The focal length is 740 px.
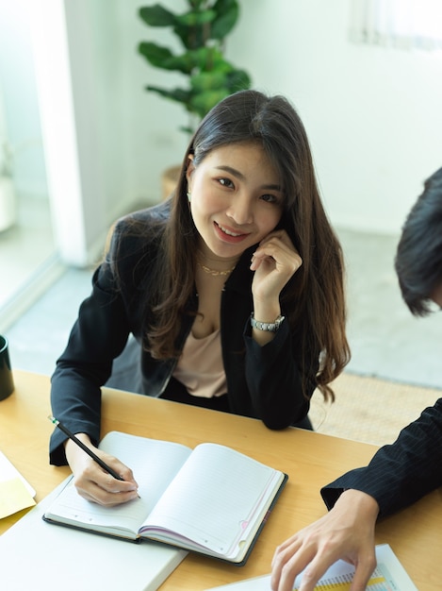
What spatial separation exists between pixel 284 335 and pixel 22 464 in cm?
52

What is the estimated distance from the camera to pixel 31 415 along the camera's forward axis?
4.46ft

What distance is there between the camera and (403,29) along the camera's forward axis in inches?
127

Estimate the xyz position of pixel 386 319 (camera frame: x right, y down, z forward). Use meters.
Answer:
(0.69, 0.10, 3.06)

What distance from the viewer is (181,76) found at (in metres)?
3.60

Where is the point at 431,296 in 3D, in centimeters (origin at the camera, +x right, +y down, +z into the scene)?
(28, 0, 98)

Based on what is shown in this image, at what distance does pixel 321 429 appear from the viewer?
2.46 meters

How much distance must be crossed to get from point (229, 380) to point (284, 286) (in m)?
0.26

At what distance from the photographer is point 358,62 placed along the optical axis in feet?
11.0

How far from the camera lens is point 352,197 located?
3695 mm

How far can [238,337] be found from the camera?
1548mm

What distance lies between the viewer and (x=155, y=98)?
364cm

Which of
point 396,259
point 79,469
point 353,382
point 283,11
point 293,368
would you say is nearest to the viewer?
point 396,259

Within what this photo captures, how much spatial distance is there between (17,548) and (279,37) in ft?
9.36

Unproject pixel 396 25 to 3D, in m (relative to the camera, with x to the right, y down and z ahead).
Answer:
(0.77, -1.18, 3.23)

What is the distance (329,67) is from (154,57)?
0.83 m

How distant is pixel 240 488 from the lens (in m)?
1.18

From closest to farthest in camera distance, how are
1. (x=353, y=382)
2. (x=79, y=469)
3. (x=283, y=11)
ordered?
(x=79, y=469), (x=353, y=382), (x=283, y=11)

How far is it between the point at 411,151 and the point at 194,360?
7.38 feet

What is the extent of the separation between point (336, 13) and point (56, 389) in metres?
2.52

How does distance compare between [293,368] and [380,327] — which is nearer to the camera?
[293,368]

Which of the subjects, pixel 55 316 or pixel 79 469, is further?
pixel 55 316

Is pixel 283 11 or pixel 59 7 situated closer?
pixel 59 7
